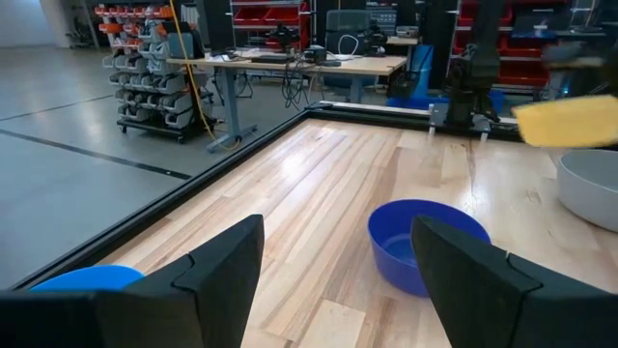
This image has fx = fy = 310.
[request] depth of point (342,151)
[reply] 0.62 meters.
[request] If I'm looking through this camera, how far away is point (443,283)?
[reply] 0.09 meters.
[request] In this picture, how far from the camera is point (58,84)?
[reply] 4.54 meters.
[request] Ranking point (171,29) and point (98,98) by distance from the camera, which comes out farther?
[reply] Point (98,98).
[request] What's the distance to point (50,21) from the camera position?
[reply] 5.12 meters.
